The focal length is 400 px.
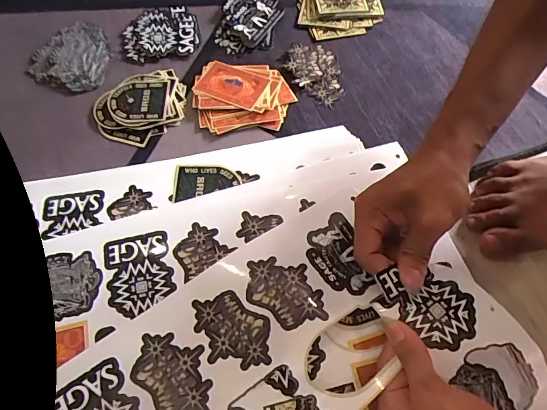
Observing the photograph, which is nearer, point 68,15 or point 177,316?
point 177,316

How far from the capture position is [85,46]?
0.492m

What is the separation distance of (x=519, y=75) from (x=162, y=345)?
0.359 metres

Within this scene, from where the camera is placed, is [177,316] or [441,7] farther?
[441,7]

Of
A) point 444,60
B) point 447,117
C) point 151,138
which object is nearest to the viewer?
point 447,117

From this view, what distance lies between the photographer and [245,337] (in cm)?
32.6

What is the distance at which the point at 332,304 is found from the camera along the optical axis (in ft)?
1.073

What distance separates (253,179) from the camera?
1.309ft

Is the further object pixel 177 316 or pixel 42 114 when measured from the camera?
pixel 42 114

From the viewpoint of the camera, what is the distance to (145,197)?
15.30 inches

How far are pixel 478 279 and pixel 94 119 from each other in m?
0.441

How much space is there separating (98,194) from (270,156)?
17.4 centimetres

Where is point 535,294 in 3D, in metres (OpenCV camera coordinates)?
(0.248, 0.085, 0.376)

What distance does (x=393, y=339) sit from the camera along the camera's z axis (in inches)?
11.53

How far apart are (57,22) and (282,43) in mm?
303

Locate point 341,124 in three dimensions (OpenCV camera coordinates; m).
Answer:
(0.078, -0.093, 0.457)

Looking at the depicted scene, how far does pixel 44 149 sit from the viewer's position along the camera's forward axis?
0.447 meters

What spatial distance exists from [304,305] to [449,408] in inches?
4.94

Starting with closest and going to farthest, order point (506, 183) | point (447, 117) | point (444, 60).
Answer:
1. point (447, 117)
2. point (506, 183)
3. point (444, 60)

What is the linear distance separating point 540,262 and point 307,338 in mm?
247

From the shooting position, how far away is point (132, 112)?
1.473 feet

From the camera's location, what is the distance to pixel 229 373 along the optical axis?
320mm

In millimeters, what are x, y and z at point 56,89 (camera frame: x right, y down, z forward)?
(-259, -139, 476)
